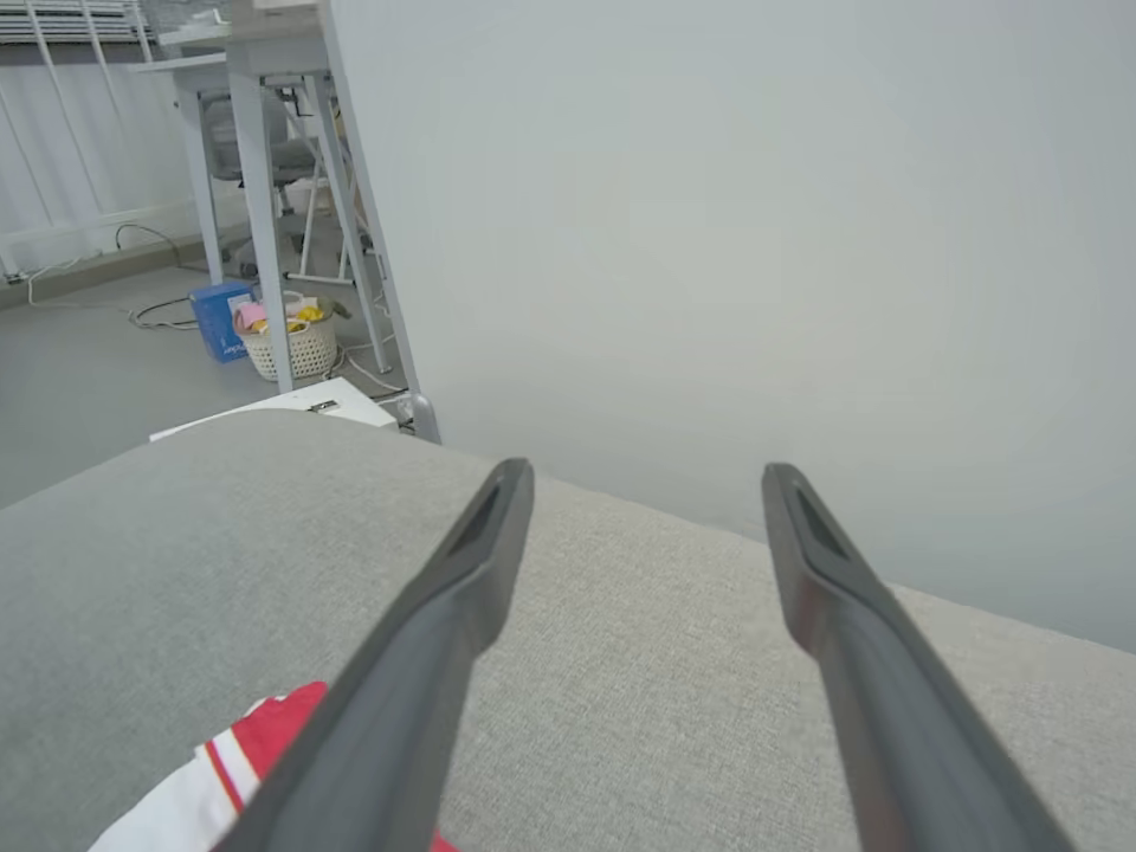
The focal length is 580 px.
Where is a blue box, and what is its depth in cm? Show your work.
Position in the image: (211, 299)
Endpoints: (217, 285), (238, 357)
Size in pixels = sqrt((238 - 217)^2 + (357 - 285)^2) = 75 px
Physical size: about 21.8 cm
Distance = focal length * physical size / size in pixels = 580 * 21.8 / 75 = 168.6 cm
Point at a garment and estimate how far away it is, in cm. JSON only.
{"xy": [180, 820], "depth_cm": 23.0}
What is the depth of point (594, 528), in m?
0.436
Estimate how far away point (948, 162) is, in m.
0.413
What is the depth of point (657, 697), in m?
0.305
